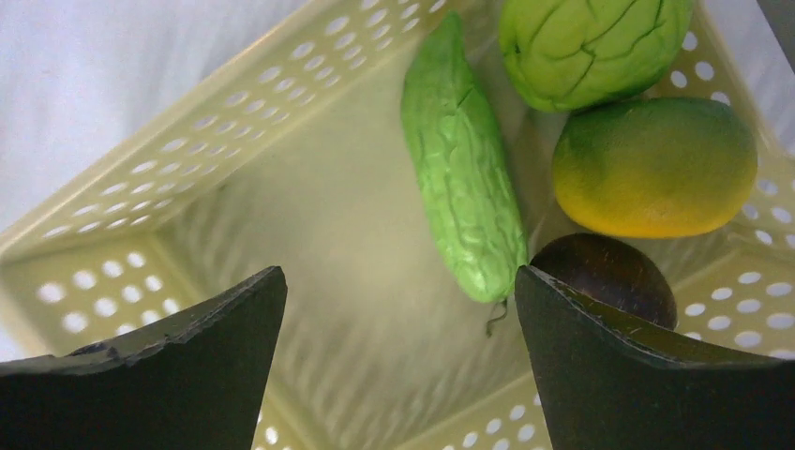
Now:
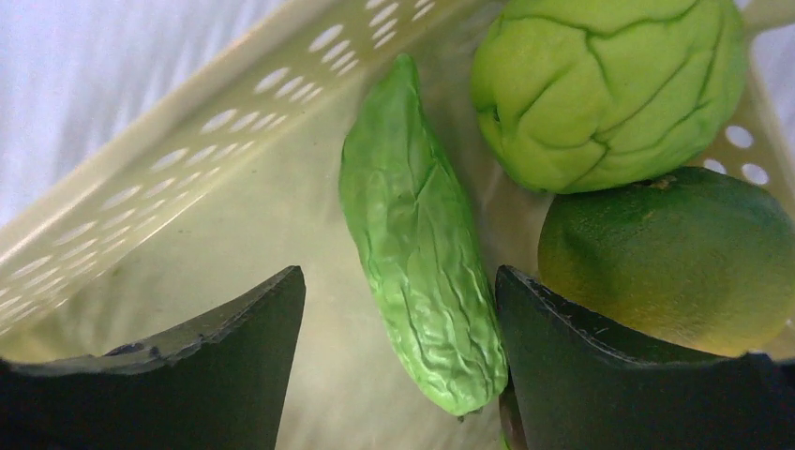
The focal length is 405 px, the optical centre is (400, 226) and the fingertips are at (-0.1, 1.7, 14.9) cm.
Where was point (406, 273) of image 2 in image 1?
[449, 164]
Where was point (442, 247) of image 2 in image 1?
[476, 147]
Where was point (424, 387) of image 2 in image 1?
[459, 269]
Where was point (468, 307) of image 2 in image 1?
[495, 197]
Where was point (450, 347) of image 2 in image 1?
[481, 228]
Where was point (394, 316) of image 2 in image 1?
[437, 205]
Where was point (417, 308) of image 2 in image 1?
[456, 194]
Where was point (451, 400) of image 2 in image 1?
[481, 281]
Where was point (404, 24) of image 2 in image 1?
out of view
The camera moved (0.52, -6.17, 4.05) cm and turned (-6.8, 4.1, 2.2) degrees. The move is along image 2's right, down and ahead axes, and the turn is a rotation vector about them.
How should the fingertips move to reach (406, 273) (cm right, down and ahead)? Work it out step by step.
Same point in image 1: (449, 164)
Lens distortion: small
Corrected for the turn = (449, 164) rotated by (6.8, -4.1, -2.2) degrees = (417, 113)
Disparity in y = 113 - 273 = -160 px
Pixels from centre = 113 - 226 = -113 px
Depth = (focal length * move down - pixels from centre * move ahead) / disparity = (405 * (-6.17) - (-113) * 4.05) / (-160) = (-2498.85 - (-457.65)) / (-160) = -2041.2 / (-160) = 12.8 cm
Right of the camera = (x - centre x) * depth / focal length = (406 - 400) * 12.8 / 405 = 0.2 cm
Down from the camera = (y - centre y) * depth / focal length = (273 - 226) * 12.8 / 405 = 1.5 cm
From the fingertips = (right, down, depth) - fingertips = (0.2, 1.5, 12.8) - (-0.1, 1.7, 14.9) = (0.3, -0.2, -2.1) cm
Between the fingers? no
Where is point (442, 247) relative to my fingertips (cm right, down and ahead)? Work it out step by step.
Same point in image 1: (476, 147)
Lens distortion: small
Corrected for the turn = (476, 147) rotated by (6.8, -4.1, -2.2) degrees = (444, 94)
Disparity in y = 94 - 247 = -153 px
Pixels from centre = 94 - 226 = -132 px
Depth = (focal length * move down - pixels from centre * move ahead) / disparity = (405 * (-6.17) - (-132) * 4.05) / (-153) = (-2498.85 - (-534.6)) / (-153) = -1964.25 / (-153) = 12.8 cm
Right of the camera = (x - centre x) * depth / focal length = (442 - 400) * 12.8 / 405 = 1.3 cm
Down from the camera = (y - centre y) * depth / focal length = (247 - 226) * 12.8 / 405 = 0.7 cm
From the fingertips = (right, down, depth) - fingertips = (1.3, 0.7, 12.8) - (-0.1, 1.7, 14.9) = (1.4, -1.0, -2.1) cm
Between the fingers? no
